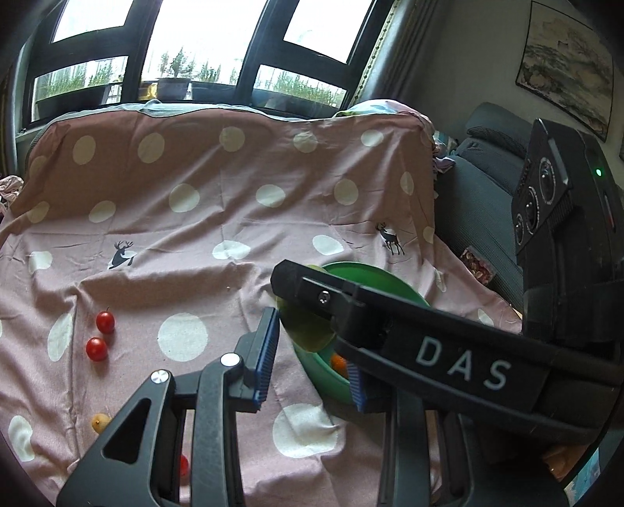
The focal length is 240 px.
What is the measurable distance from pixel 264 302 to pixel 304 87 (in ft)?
4.347

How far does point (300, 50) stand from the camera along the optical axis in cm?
88.8

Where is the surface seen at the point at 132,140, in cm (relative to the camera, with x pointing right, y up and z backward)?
(-39.8, 25.4, -36.9)

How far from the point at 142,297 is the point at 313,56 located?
4.349 feet

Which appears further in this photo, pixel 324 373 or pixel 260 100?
pixel 260 100

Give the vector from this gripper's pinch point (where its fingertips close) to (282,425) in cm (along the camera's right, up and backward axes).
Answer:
(-3.1, -14.1, -7.0)

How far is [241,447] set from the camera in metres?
0.173

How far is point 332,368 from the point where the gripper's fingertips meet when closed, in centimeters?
16.8

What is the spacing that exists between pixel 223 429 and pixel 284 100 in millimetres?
1434

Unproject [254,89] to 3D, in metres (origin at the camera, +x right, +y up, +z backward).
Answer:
(-0.303, 0.855, -0.995)

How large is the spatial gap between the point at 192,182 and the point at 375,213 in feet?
1.455

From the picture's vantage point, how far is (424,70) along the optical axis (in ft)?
3.008

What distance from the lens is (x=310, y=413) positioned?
0.201 meters

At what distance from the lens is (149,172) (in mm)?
412

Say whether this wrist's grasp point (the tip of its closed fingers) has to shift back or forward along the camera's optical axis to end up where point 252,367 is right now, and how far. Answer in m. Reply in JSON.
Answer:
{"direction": "back", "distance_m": 0.056}

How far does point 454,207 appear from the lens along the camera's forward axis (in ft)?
2.254

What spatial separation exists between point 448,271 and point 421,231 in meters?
0.144

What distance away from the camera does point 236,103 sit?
0.960 m

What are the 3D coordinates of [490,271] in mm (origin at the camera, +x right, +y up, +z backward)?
(505, -46, -543)

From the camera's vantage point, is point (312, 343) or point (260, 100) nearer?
point (312, 343)

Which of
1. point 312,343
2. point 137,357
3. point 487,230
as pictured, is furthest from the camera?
point 487,230

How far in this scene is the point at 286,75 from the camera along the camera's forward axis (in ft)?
3.317

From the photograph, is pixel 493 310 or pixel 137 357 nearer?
pixel 137 357

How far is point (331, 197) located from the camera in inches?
22.95

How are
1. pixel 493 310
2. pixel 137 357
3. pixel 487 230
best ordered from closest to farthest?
pixel 137 357
pixel 493 310
pixel 487 230

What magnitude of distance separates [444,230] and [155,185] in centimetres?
79.8

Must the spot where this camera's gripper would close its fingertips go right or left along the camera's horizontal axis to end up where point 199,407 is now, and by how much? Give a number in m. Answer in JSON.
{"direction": "left", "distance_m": 0.032}
